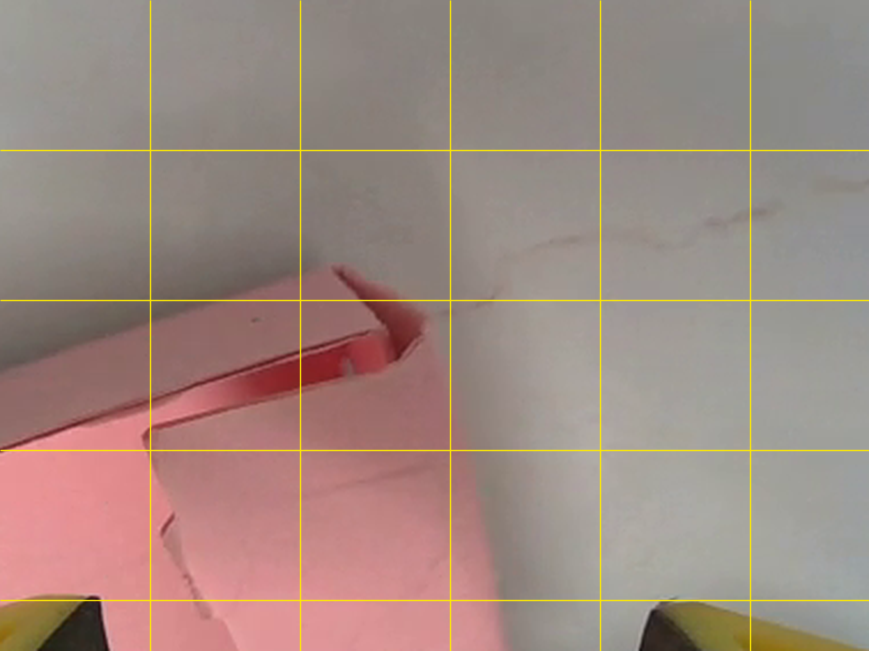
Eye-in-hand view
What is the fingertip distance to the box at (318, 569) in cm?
3.8 centimeters.

